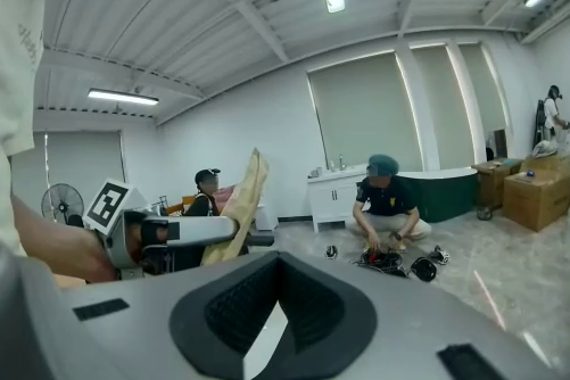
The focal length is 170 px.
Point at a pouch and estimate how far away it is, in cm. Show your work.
Location: (244, 193)
Endpoints: (225, 205), (254, 217)
Apparent size = √((254 - 225)² + (217 - 205)²) = 31 px
True size ≈ 3.7 cm
Distance = focal length · true size / apparent size = 170 · 3.7 / 31 = 20.3 cm
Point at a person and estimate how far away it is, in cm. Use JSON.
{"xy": [383, 203], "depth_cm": 137.1}
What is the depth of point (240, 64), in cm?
285.0
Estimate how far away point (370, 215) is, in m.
1.53
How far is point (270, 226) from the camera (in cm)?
281.6
